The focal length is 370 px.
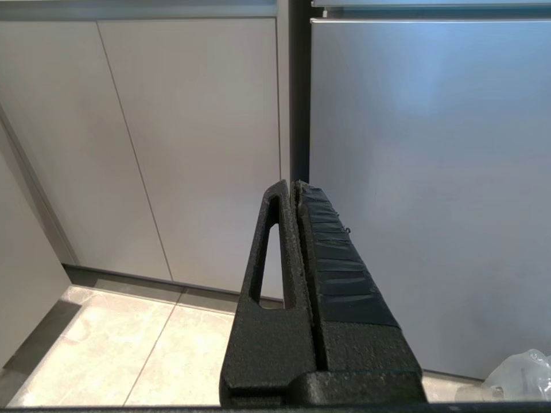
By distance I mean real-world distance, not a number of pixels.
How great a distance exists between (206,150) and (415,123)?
377mm

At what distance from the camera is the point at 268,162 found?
2.251 feet

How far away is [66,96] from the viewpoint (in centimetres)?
70.3

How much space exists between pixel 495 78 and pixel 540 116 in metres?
0.077

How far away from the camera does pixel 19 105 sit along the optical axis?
74.7 centimetres

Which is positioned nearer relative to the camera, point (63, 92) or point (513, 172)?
point (513, 172)

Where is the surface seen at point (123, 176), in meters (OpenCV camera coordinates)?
(-0.339, -0.067, 0.804)

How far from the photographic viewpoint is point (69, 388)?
878 mm

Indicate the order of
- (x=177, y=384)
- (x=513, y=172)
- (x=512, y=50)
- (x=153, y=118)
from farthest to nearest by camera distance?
(x=177, y=384) → (x=153, y=118) → (x=513, y=172) → (x=512, y=50)

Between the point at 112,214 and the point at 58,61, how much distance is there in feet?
1.221

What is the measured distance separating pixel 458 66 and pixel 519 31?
0.065 meters

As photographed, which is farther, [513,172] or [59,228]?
[59,228]

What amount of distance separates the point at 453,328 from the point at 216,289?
22.50 inches

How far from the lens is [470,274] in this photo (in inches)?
25.60

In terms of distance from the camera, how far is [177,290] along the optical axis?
1066mm

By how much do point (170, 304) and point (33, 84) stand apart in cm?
64.1

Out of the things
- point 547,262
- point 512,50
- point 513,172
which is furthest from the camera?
point 547,262

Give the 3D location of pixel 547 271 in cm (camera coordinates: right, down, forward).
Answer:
(43.6, 10.5, 60.5)

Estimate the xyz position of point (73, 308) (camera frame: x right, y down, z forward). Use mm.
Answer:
(-584, 294, 1039)

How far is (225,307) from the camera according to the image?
3.372 ft

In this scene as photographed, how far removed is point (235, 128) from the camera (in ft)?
2.157

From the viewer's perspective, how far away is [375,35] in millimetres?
450

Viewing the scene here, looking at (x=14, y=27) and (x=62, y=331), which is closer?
(x=14, y=27)
